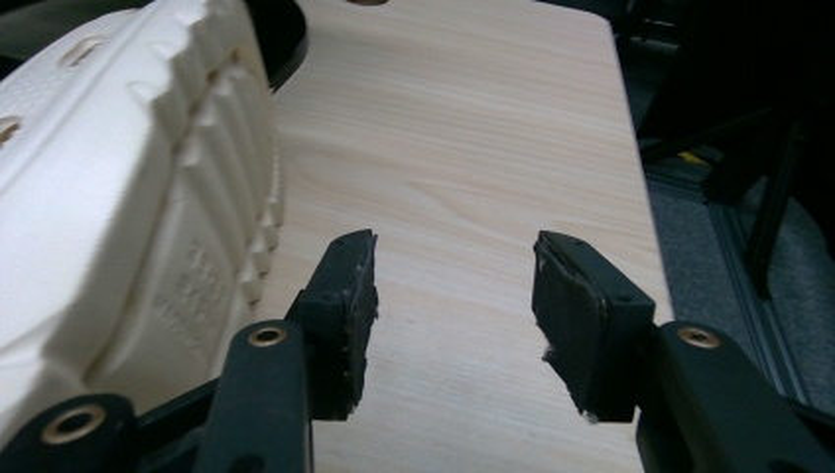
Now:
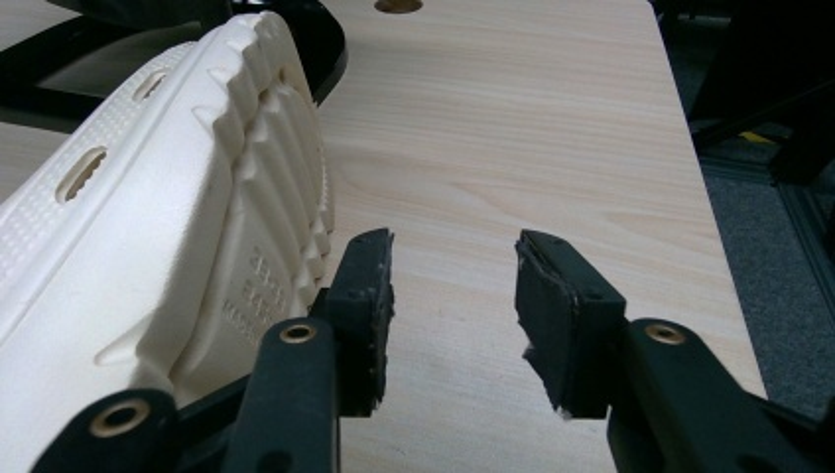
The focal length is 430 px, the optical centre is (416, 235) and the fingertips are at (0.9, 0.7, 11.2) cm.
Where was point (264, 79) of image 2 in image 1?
[215, 59]
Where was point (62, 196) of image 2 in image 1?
out of view
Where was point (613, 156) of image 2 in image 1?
[566, 167]
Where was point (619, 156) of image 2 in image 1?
[571, 167]
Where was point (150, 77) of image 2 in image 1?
[80, 44]
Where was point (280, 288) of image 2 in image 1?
[221, 283]
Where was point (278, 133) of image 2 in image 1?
[227, 118]
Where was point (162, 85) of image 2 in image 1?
[94, 54]
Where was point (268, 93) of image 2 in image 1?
[218, 74]
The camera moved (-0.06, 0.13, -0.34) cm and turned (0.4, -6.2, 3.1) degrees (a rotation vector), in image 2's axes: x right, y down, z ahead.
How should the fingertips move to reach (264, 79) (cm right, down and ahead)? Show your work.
Same point in image 1: (215, 59)
Lens distortion: small
Without the rotation = (215, 59) rotated by (-0.4, 6.2, -3.1) degrees = (261, 79)
Shift in x = 261 - 264 = -3 px, too small to triangulate
Estimated depth ~ 14.6 cm
Right of the camera = (x - centre x) * depth / focal length = (264 - 416) * 14.6 / 430 = -5.2 cm
Down from the camera = (y - centre y) * depth / focal length = (79 - 235) * 14.6 / 430 = -5.3 cm
From the fingertips = (right, down, depth) - fingertips = (-5.2, -5.3, 14.6) - (0.9, 0.7, 11.2) = (-6.1, -6.0, 3.4) cm
Would the fingertips close on that exact spot? no
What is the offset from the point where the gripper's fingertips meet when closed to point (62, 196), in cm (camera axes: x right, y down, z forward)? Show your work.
Same point in image 1: out of view, so can't triangulate
Estimated depth ~ 10.6 cm
Right of the camera = (x - centre x) * depth / focal length = (62 - 416) * 10.6 / 430 = -8.7 cm
Down from the camera = (y - centre y) * depth / focal length = (196 - 235) * 10.6 / 430 = -1.0 cm
From the fingertips = (right, down, depth) - fingertips = (-8.7, -1.0, 10.6) - (0.9, 0.7, 11.2) = (-9.6, -1.7, -0.6) cm
Would the fingertips close on that exact spot? no
